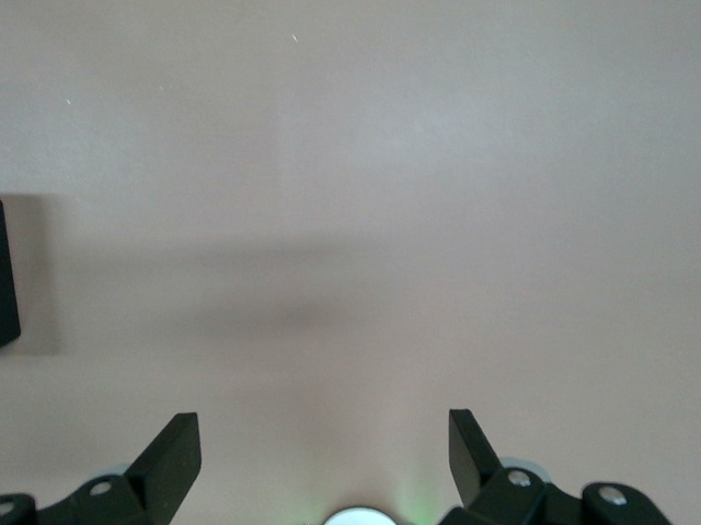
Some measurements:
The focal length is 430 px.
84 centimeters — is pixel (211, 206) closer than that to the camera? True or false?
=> True.
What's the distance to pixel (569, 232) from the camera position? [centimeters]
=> 61.2 centimeters.
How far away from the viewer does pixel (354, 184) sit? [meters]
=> 0.609 meters.
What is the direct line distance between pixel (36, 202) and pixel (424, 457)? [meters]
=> 0.723 meters.
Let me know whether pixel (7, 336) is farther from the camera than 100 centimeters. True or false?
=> False.
